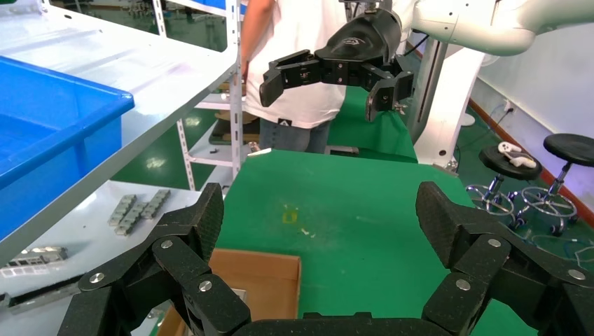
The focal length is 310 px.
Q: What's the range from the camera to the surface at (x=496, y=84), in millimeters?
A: about 3269 millimeters
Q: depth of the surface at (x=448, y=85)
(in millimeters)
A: about 1724 millimeters
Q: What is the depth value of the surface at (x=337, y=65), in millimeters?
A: about 330 millimeters
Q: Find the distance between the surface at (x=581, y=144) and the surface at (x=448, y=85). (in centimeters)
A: about 86.3 centimeters
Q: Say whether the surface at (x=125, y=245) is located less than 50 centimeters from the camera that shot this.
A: nope
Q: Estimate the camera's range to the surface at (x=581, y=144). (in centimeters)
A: about 176.3 centimeters
